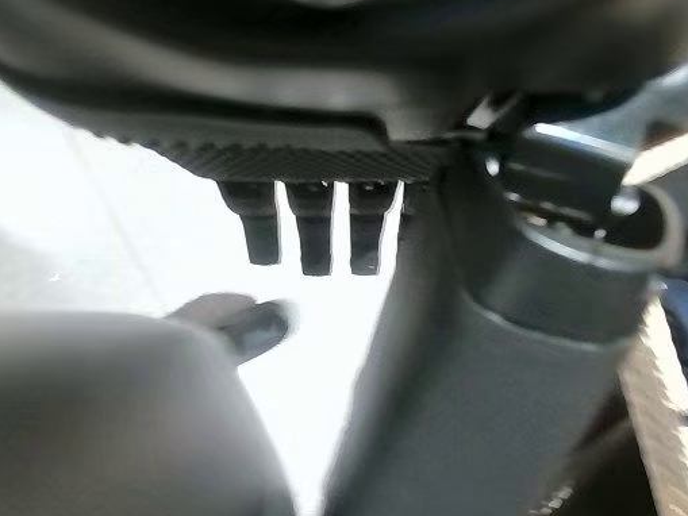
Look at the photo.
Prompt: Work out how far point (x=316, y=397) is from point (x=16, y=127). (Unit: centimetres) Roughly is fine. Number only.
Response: 56

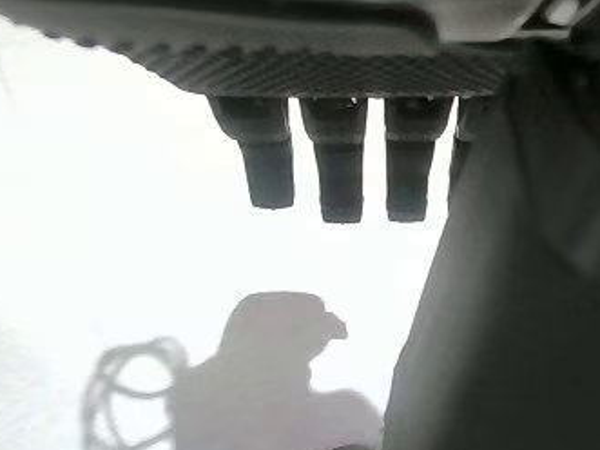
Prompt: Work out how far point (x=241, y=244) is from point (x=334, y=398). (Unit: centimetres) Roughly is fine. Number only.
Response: 18

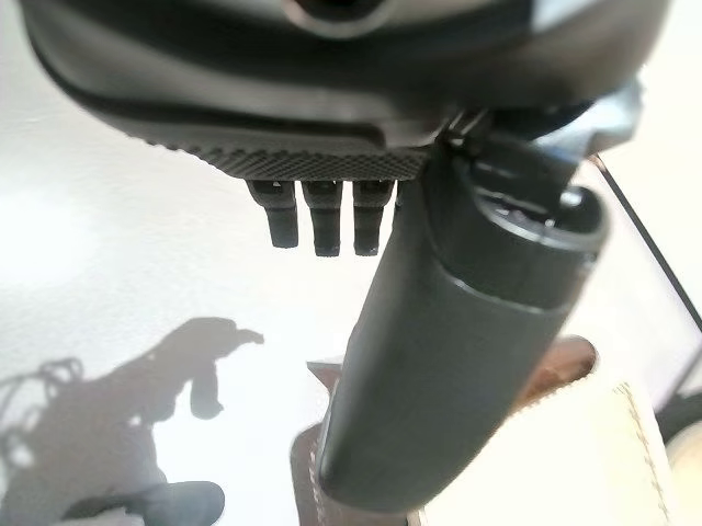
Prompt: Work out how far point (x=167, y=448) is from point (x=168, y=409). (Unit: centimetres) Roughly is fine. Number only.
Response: 5

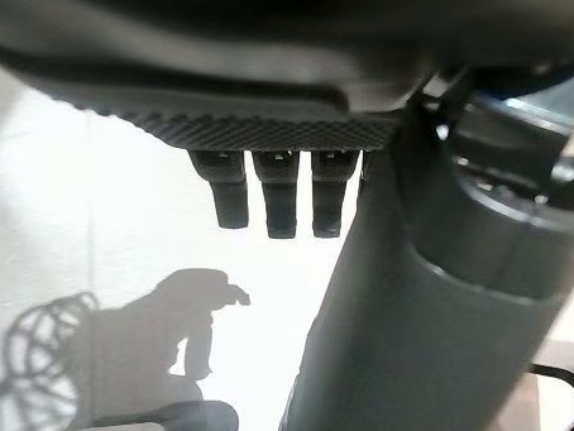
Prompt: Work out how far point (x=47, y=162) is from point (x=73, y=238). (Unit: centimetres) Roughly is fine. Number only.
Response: 12

